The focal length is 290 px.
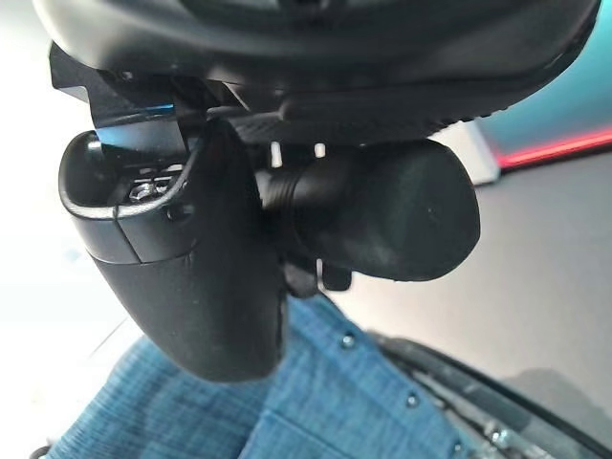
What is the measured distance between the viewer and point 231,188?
6.8 centimetres

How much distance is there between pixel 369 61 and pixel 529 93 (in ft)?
0.112

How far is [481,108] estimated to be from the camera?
6.4 centimetres

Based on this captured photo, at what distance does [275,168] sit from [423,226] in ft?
0.192

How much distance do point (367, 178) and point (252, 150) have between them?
0.158ft

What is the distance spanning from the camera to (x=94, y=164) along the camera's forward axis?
0.063 meters

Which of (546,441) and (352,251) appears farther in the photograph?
(546,441)

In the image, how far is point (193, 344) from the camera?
75 millimetres

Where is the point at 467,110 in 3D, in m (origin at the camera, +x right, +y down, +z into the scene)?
(0.036, -0.029, 0.065)

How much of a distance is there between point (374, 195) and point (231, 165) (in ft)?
0.120

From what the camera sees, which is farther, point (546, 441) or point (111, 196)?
point (546, 441)

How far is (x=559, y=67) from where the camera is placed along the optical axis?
0.183ft

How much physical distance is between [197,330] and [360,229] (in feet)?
0.160

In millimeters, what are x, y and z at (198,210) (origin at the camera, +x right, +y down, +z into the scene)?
(-22, -6, 60)

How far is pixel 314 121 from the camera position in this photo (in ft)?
0.236

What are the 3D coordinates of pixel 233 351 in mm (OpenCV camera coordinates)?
(-19, 30, 77)

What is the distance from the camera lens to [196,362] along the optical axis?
78 millimetres

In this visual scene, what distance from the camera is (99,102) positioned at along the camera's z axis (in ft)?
0.198

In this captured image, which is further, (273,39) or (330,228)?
(330,228)

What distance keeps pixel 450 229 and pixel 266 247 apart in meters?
0.052

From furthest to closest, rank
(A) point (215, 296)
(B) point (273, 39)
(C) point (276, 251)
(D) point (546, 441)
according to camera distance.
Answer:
(D) point (546, 441), (C) point (276, 251), (A) point (215, 296), (B) point (273, 39)

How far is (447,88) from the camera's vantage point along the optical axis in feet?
0.201

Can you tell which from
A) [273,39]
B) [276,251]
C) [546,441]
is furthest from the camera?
[546,441]
